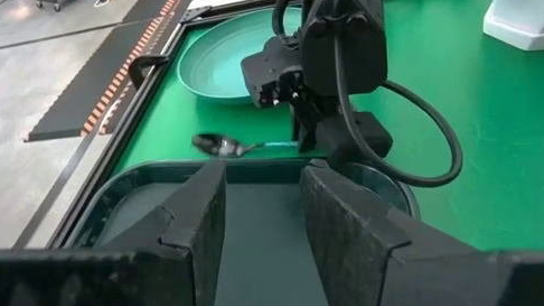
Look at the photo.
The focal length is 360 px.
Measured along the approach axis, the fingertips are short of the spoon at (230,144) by 325 millimeters.
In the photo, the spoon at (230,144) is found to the left of the gripper.
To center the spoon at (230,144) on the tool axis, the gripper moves 12 millimeters left and 142 millimeters down.
